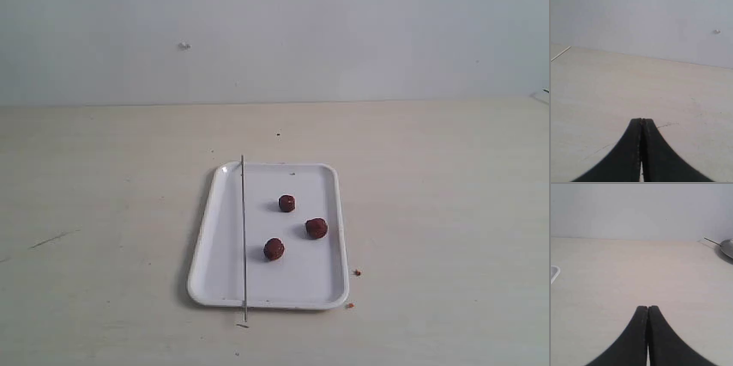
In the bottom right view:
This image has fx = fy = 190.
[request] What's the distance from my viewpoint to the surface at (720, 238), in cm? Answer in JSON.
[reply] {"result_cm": 66.4}
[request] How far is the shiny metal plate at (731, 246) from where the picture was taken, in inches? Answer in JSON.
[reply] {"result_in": 24.9}
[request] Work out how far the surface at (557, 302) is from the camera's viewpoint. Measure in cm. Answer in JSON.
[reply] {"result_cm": 39.3}
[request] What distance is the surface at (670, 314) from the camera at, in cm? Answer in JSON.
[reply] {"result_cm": 37.3}
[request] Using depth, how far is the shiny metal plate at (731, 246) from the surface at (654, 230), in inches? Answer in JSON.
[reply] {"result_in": 10.7}
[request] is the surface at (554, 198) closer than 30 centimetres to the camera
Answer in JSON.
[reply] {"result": false}
